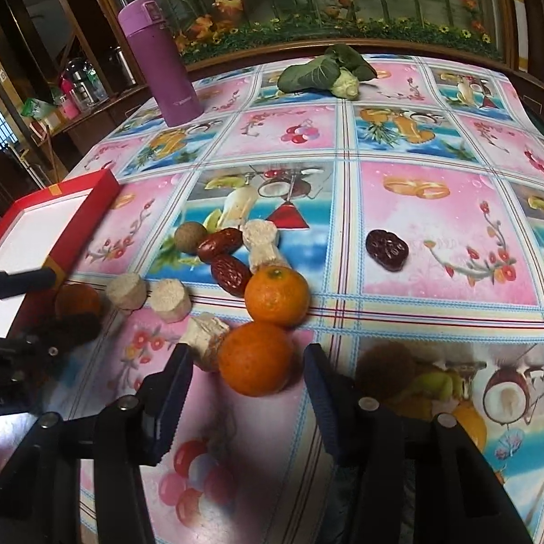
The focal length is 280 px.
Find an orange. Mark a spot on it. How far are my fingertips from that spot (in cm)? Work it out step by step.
Where the fingertips would meet: pixel (248, 358), depth ≈ 12.9 cm
Orange: pixel (278, 293), depth ≈ 11.9 cm
Ahead = object depth - fingertip depth = 11.9 - 12.9 = -1.0 cm
Right of the fingertips ≈ 1.3 cm
Down from the fingertips ≈ -3.2 cm
Distance = √(ahead² + right² + down²) = √((-1.0)² + 1.3² + (-3.2)²) = 3.6 cm
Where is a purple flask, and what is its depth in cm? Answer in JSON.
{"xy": [160, 51], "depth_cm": 26.6}
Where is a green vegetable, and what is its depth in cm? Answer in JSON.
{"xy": [338, 71], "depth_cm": 26.0}
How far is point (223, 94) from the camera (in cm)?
39.3
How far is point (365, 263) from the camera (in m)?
0.144
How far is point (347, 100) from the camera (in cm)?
28.3
